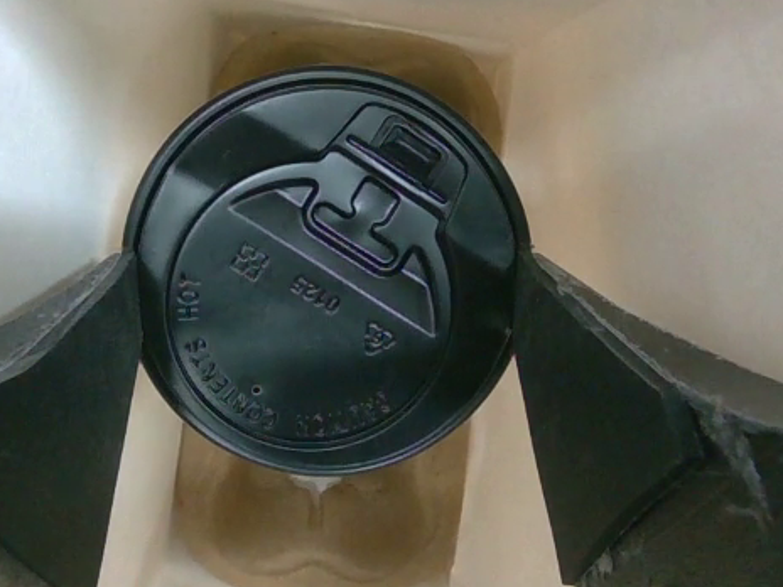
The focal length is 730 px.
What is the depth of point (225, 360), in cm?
14.9
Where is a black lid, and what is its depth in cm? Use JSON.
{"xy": [328, 233], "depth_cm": 14.8}
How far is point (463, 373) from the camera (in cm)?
14.9
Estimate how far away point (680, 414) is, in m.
0.08
